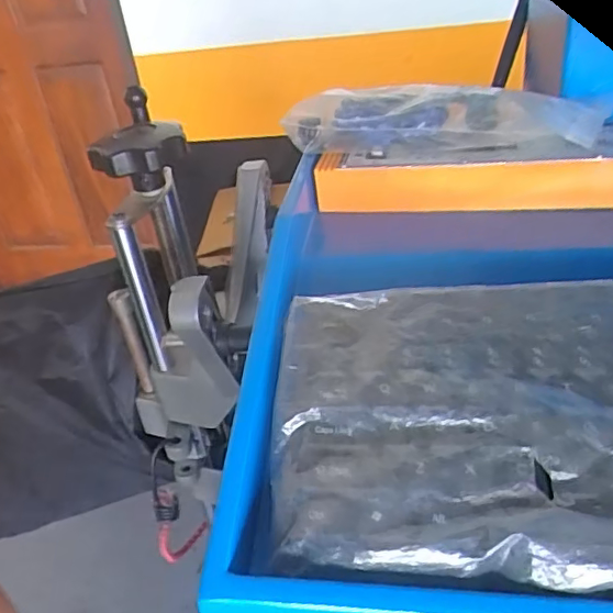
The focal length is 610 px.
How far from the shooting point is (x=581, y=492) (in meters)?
0.229

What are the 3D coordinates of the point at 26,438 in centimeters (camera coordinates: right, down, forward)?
(-26.6, 12.6, 58.5)

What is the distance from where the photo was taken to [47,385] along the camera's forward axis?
56.4cm

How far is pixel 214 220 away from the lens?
1604mm

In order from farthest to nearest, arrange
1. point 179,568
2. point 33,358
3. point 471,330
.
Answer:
point 179,568, point 33,358, point 471,330

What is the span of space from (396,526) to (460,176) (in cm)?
22.4

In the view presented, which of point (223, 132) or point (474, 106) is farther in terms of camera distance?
point (223, 132)

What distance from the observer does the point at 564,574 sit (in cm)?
20.8

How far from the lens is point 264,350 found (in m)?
0.292

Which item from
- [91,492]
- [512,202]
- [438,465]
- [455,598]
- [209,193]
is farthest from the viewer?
[209,193]

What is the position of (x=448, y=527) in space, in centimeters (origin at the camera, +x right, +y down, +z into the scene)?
(5.2, 8.0, 22.5)

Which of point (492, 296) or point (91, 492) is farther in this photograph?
point (91, 492)

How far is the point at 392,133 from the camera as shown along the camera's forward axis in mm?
390

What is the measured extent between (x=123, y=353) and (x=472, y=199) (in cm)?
34.0

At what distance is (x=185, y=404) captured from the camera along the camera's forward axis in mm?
503

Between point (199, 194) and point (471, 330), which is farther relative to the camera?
point (199, 194)

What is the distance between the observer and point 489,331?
0.929 ft

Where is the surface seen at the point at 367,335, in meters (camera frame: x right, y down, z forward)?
(0.029, 0.014, 0.292)

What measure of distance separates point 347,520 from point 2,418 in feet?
1.456

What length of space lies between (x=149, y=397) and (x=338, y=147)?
29.2 cm

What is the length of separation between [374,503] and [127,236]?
278mm

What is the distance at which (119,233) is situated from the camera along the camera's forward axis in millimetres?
431

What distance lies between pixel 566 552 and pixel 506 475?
35 millimetres
